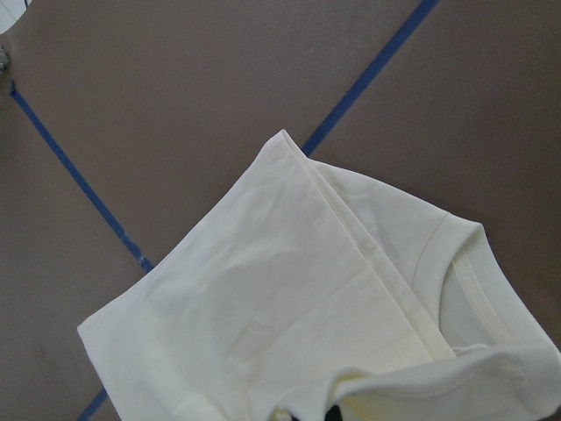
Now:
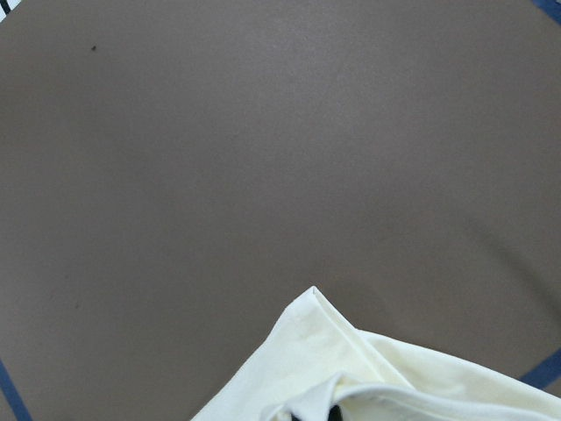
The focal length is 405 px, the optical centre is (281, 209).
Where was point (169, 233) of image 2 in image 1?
[158, 63]
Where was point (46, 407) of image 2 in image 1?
[104, 188]
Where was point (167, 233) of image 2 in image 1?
[157, 64]
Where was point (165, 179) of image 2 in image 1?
[152, 32]
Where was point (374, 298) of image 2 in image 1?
[275, 61]
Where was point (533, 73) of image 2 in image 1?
out of view
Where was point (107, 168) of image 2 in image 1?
[119, 37]
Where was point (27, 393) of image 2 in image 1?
[93, 184]
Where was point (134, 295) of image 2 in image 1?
[144, 106]
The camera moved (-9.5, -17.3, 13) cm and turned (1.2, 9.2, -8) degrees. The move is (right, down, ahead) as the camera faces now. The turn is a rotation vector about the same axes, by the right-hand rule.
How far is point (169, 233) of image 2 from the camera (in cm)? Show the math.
Match in image 1: (158, 63)
Lens distortion: small
Without the rotation = (158, 63) rotated by (-1.2, -9.2, 8) degrees = (107, 43)
Shift in y = 43 − 233 = -190 px
Pixels from centre = 43 − 209 = -166 px
Depth = (focal length × move down − pixels from centre × move ahead) ÷ shift = (405 × (-17.3) − (-166) × 13) ÷ (-190) = (-7006.5 − (-2158)) ÷ (-190) = -4848.5 ÷ (-190) = 25.5 cm
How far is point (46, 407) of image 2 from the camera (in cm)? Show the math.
Match in image 1: (104, 188)
Lens distortion: small
Without the rotation = (104, 188) rotated by (-1.2, -9.2, 8) degrees = (25, 164)
Shift in y = 164 − 407 = -243 px
Pixels from centre = 164 − 209 = -45 px
Depth = (focal length × move down − pixels from centre × move ahead) ÷ shift = (405 × (-17.3) − (-45) × 13) ÷ (-243) = (-7006.5 − (-585)) ÷ (-243) = -6421.5 ÷ (-243) = 26.4 cm
